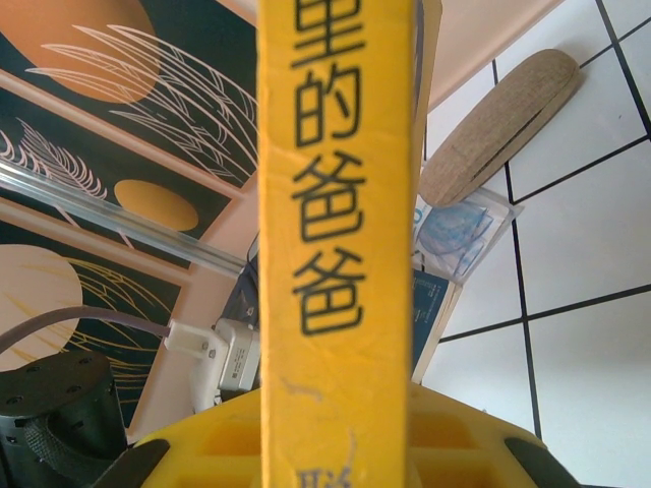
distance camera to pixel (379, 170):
47 mm
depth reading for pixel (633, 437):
199 mm
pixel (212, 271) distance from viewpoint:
970 mm
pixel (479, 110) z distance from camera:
349 mm
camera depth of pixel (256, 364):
283 mm
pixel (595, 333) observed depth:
233 mm
